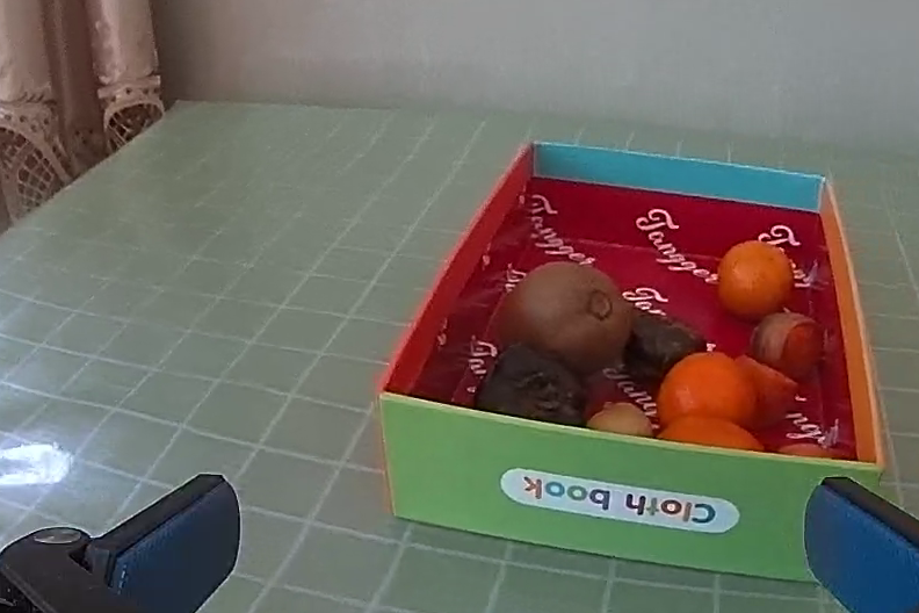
### Estimate the camera's range to the brown kiwi. Use centimetres.
33.3

### Give me the width of the brown kiwi, please. Use centimetres.
4.9

### Looking at this photo, what's the depth of the colourful cardboard box? Use centimetres.
26.8

